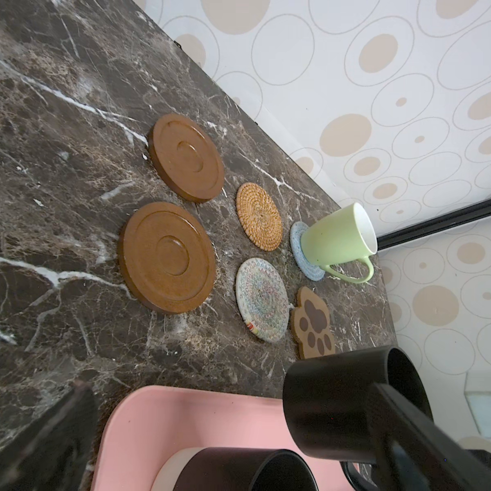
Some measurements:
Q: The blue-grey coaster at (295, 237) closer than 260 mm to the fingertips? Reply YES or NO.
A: NO
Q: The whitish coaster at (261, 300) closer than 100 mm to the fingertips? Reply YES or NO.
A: NO
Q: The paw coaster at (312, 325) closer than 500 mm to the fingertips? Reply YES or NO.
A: YES
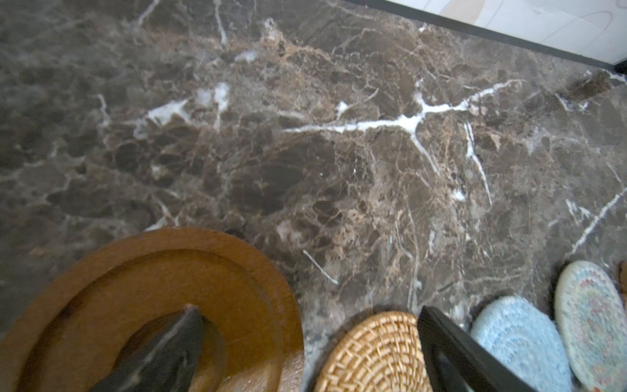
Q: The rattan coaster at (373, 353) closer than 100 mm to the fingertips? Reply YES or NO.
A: YES
